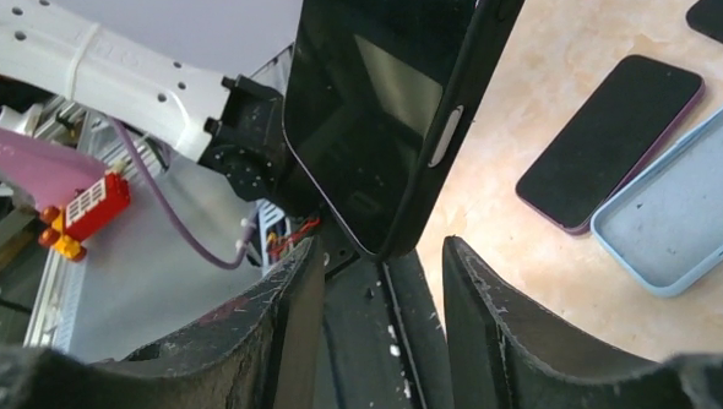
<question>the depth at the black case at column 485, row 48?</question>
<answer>Roughly 10.9 centimeters.</answer>
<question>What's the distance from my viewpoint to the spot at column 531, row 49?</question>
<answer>It's about 47.9 centimeters away.</answer>
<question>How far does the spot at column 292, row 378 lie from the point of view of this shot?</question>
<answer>Its depth is about 9.7 centimeters.</answer>
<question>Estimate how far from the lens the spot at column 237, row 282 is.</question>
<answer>Looks like 58.0 centimeters.</answer>
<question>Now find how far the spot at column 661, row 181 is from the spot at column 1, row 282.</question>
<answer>357.4 centimeters or so.</answer>
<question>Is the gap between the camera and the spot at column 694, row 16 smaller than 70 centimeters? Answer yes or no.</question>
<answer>yes</answer>
